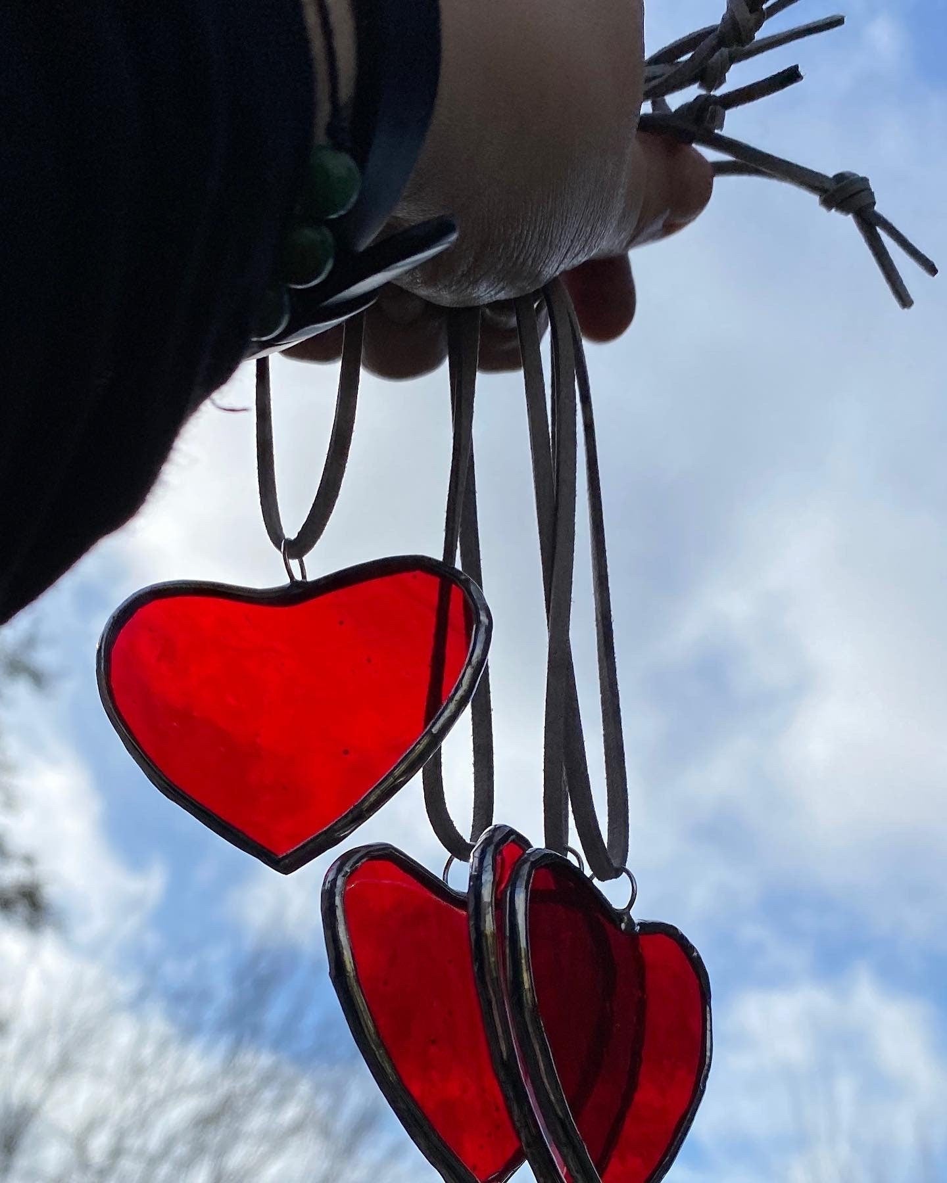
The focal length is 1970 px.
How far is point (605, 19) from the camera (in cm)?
35.3
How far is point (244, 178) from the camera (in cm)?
29.2
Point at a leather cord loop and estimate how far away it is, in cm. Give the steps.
Location: (469, 560)
Opposite edges: (460, 858), (464, 309)
Size in the image = √((464 - 460)² + (858 - 309)²) = 549 px
Actual size ≈ 11.2 cm
Depth = focal length · actual size / size in the image = 1970 · 11.2 / 549 = 40.2 cm
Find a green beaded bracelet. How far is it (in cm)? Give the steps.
Location: (308, 234)
Opposite edges: (266, 338), (343, 152)
Size in the image = √((343 - 266)² + (338 - 152)²) = 201 px
Actual size ≈ 3.2 cm
Depth = focal length · actual size / size in the image = 1970 · 3.2 / 201 = 31.4 cm
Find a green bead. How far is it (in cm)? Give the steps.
Location: (329, 183)
Opposite edges: (321, 220), (337, 149)
Size in the image = √((337 - 321)² + (220 - 149)²) = 73 px
Actual size ≈ 1.1 cm
Depth = focal length · actual size / size in the image = 1970 · 1.1 / 73 = 29.7 cm
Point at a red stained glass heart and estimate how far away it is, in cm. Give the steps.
Location: (294, 696)
Opposite edges: (123, 735), (485, 650)
Size in the image = √((485 - 123)² + (735 - 650)²) = 372 px
Actual size ≈ 7.3 cm
Depth = focal length · actual size / size in the image = 1970 · 7.3 / 372 = 38.7 cm
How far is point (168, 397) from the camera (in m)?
0.30
